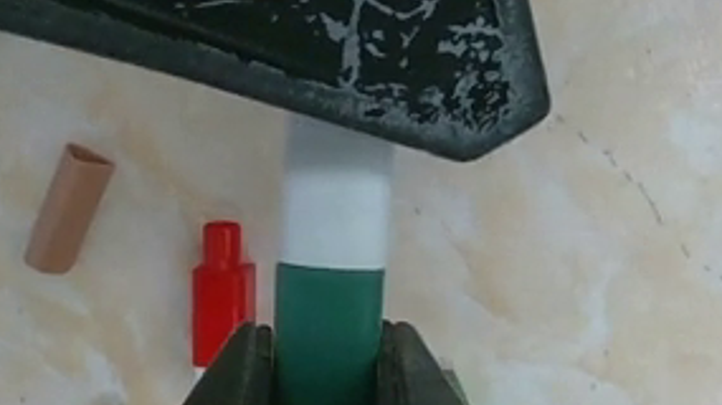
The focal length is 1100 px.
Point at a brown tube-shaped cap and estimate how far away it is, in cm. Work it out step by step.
Pixel: (82, 170)
Edge pixels: (43, 272), (92, 150)
Span in the image = √((92 - 43)² + (272 - 150)²) = 131 px
Actual span ≈ 3.3 cm
Depth = focal length · actual span / span in the image = 1100 · 3.3 / 131 = 27.7 cm
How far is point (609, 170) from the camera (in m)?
0.24
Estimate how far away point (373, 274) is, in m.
0.13
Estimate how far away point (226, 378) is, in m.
0.12
